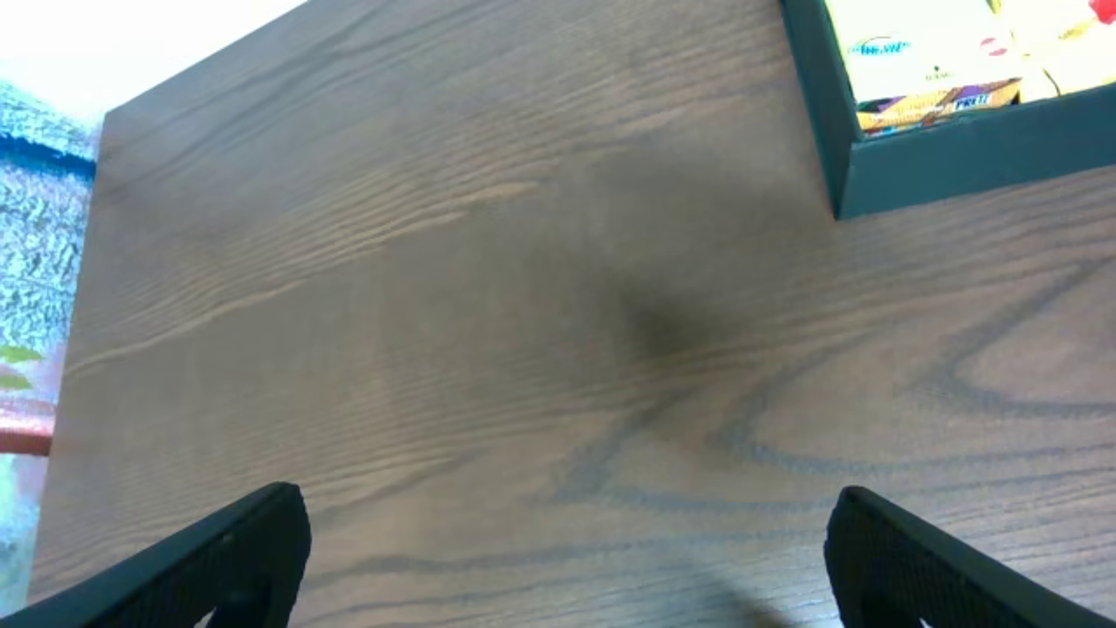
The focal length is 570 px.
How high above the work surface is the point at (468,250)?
0 mm.
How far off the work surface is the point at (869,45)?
74 mm.
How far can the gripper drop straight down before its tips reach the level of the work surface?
247 mm.
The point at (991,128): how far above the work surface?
64 mm.
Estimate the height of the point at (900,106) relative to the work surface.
68 mm.
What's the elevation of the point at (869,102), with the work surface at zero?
72 mm.
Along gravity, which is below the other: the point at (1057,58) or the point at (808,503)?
The point at (808,503).
